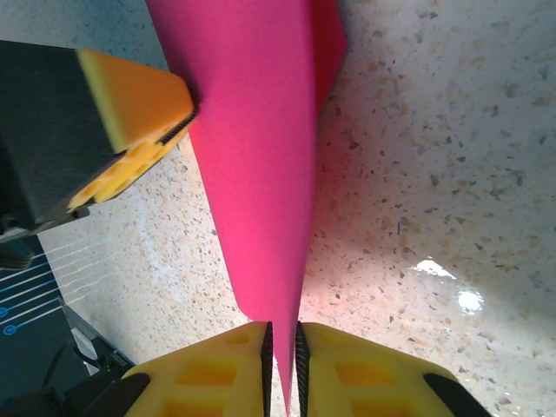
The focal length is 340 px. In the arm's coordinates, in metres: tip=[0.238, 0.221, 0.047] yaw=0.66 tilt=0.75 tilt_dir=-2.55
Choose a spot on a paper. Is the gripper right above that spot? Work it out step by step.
Paper: pixel (244, 54)
Spot straight below the gripper: (361, 275)
Error right in the image ≈ -0.046 m
Error up in the image ≈ 0.073 m
Image right, in the arm's axes = (cos(yaw), sin(yaw)) = (cos(0.66), sin(0.66)) = (0.790, 0.613)
Image up, in the arm's axes = (-sin(yaw), cos(yaw)) = (-0.613, 0.790)
Move = error right · image right + error up · image up = -0.046 · (0.790, 0.613) + 0.073 · (-0.613, 0.790) = (-0.081, 0.029) m
Goal = tip + move = (0.238, 0.221) + (-0.081, 0.029) = (0.157, 0.250) m
Distance to move = √((-0.081)² + 0.029²) = 0.086 m
Lined up (within 0.02 m)? 0.086 ≥ 0.02, so no
